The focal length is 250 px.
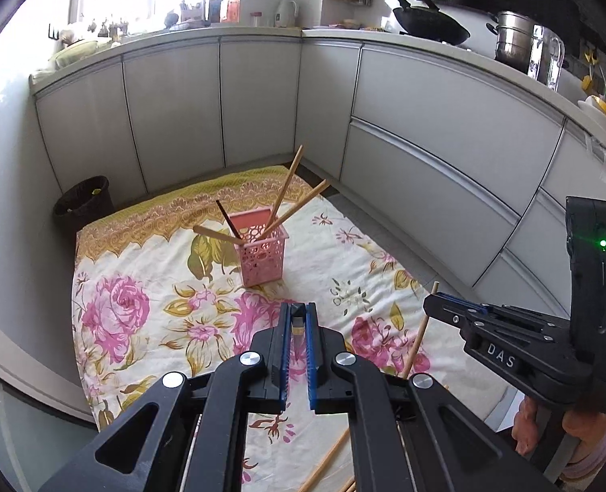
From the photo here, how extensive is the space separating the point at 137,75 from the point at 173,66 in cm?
14.8

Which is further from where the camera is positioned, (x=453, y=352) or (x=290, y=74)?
(x=290, y=74)

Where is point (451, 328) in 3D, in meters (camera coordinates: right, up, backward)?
(0.256, -0.141, -0.356)

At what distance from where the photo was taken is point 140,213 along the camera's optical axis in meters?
0.495

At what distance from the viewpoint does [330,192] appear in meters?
1.217

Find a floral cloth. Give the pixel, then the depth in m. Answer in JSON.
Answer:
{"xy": [139, 321], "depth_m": 0.321}

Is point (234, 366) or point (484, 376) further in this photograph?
point (484, 376)

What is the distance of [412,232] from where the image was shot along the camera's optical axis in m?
0.871

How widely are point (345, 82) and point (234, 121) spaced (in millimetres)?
526

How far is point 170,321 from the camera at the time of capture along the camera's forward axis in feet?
1.096

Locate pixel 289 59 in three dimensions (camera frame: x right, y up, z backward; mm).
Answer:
(-62, 884, -929)

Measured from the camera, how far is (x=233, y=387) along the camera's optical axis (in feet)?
0.206

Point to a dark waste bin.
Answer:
[84,201]

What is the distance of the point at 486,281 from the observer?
0.648 metres

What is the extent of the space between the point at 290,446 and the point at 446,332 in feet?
0.991

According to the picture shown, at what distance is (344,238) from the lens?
50.5cm

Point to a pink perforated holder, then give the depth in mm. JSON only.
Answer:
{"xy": [262, 253], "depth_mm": 357}

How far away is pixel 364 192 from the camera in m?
1.016

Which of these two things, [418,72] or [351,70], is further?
[351,70]

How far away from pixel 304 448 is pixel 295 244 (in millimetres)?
357
